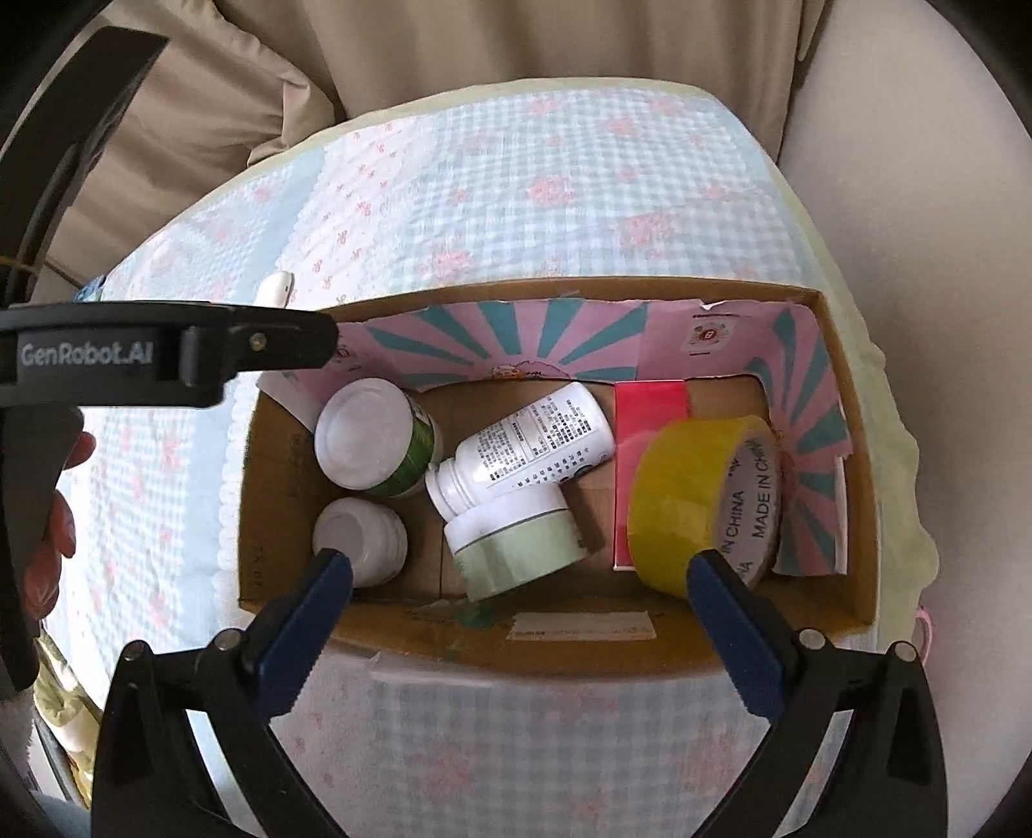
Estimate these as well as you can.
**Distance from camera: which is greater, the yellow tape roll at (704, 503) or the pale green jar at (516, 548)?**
Farther: the pale green jar

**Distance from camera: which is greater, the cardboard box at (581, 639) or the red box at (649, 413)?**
Farther: the red box

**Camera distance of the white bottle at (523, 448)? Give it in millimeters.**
I'd say 213 mm.

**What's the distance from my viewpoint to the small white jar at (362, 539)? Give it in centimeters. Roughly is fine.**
Looks like 21 cm.

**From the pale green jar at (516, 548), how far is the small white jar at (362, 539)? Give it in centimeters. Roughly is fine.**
Somewhere around 9 cm.

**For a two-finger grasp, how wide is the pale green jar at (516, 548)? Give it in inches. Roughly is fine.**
About 2 in across.

